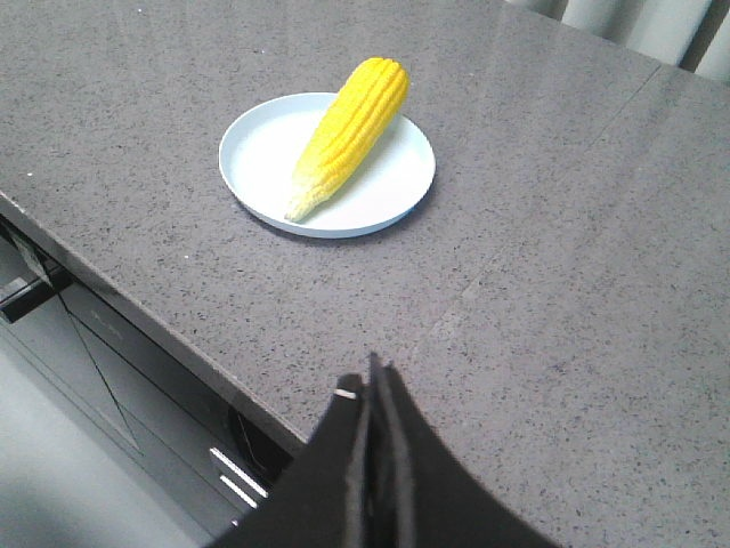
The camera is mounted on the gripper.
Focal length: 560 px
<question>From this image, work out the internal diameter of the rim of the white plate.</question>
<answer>About 17.2cm.</answer>
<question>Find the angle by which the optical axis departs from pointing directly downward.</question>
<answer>About 39°.</answer>
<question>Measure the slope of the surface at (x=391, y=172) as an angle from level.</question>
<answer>About 6°.</answer>
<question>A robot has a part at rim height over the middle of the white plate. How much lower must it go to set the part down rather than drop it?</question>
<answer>About 1.7cm.</answer>
